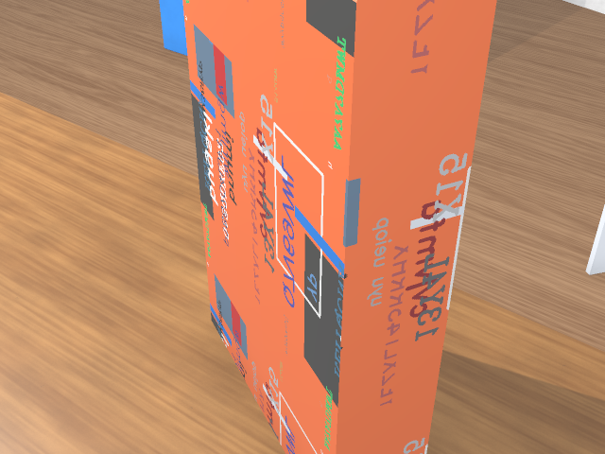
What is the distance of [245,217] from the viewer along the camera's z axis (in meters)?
0.404

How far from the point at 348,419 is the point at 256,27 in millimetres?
182

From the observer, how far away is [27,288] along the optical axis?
574 millimetres

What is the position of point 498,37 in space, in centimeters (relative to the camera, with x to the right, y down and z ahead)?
(70.9, -68.5, 274.5)

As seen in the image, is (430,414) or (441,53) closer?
(441,53)

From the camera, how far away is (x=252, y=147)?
14.32 inches

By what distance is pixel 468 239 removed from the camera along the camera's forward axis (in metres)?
1.751

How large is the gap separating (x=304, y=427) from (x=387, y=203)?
0.534ft

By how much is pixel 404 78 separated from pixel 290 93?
0.058 metres

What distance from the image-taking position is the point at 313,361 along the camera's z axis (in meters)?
0.362

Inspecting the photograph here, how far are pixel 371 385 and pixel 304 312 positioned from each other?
0.045m

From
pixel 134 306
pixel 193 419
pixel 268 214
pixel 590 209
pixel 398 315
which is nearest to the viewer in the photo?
pixel 398 315

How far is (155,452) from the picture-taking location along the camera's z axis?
45.3 cm

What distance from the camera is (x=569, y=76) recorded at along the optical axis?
2.478 metres

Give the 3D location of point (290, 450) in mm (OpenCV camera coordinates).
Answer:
(-7, 129, 439)

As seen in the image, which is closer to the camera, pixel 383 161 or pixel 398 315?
pixel 383 161

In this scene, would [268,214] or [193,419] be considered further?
[193,419]

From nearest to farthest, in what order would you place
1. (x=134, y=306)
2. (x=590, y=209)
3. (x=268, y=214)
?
(x=268, y=214) < (x=134, y=306) < (x=590, y=209)

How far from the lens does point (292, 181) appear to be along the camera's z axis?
327 millimetres

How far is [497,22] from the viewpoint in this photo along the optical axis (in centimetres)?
286.7

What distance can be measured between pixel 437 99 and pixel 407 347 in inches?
4.89

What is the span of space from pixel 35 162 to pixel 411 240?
1.695 ft

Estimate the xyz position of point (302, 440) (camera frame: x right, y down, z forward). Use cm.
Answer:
(0.0, 11.6, 41.3)
